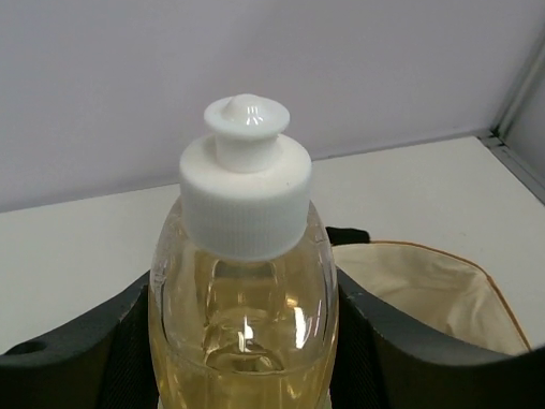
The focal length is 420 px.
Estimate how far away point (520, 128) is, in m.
0.866
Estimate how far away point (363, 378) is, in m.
0.088
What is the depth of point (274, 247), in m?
0.091
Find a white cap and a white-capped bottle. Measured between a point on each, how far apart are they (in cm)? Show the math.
White cap: at (245, 175), depth: about 8.6 cm
White-capped bottle: at (242, 290), depth: about 9.7 cm
Offset in the image plane: about 2.5 cm
Depth offset = 9.7 - 8.6 = 1.1 cm
Straight-line distance = sqrt(offset in the image plane^2 + depth offset^2) = sqrt(2.5^2 + 1.1^2) = 2.7 cm
